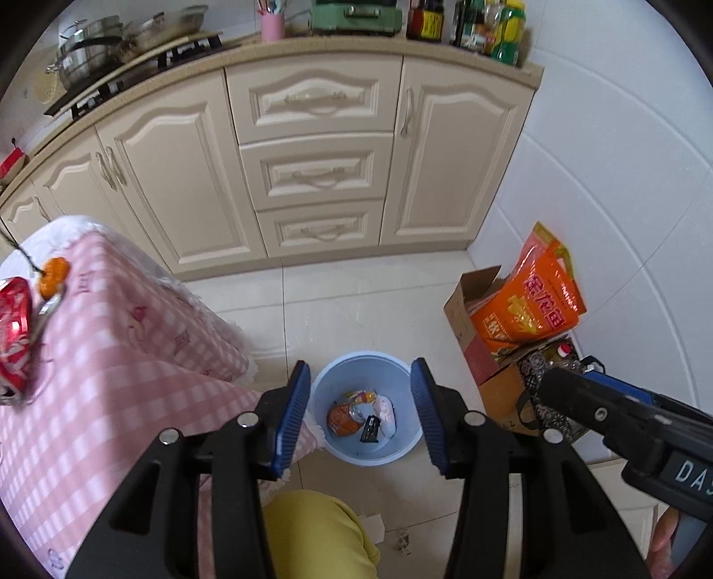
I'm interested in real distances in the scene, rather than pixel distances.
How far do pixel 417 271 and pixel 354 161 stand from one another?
51.8 cm

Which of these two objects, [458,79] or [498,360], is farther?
[498,360]

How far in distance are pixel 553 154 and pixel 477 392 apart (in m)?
0.76

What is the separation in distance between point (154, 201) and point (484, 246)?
3.838ft

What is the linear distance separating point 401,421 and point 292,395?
677 mm

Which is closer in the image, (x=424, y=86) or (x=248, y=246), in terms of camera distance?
(x=424, y=86)

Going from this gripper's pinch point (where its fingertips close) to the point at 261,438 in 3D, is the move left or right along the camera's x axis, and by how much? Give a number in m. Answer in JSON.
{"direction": "left", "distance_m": 0.030}

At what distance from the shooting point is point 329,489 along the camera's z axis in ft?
2.05

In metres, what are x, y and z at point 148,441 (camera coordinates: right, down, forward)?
(-0.117, 0.080, 0.103)

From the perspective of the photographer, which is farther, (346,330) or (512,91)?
(346,330)

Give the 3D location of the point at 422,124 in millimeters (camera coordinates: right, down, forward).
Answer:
(168, -457, 608)

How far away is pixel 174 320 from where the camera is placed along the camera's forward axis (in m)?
0.22

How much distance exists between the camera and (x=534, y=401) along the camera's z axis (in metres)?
0.52

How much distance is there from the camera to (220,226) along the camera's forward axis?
775mm

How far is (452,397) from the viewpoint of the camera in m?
0.09

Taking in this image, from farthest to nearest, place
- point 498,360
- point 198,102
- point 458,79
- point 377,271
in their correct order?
1. point 377,271
2. point 498,360
3. point 458,79
4. point 198,102

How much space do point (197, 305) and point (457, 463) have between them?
0.32m

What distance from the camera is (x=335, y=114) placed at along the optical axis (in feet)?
1.83

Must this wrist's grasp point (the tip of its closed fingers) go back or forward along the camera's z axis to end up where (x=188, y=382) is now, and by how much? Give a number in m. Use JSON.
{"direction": "forward", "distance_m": 0.039}

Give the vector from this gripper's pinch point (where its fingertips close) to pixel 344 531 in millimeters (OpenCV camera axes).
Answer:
(-16, 216, 85)

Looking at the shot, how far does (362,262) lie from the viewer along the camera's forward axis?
1.06 metres

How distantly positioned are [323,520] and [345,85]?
0.78 metres

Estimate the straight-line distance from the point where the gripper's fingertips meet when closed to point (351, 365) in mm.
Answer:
495

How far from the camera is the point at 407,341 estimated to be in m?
0.90

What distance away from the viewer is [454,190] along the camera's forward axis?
822mm

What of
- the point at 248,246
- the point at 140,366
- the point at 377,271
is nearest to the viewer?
the point at 140,366

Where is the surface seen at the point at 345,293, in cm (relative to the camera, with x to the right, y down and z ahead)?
(-4.8, -1.4, 98.2)
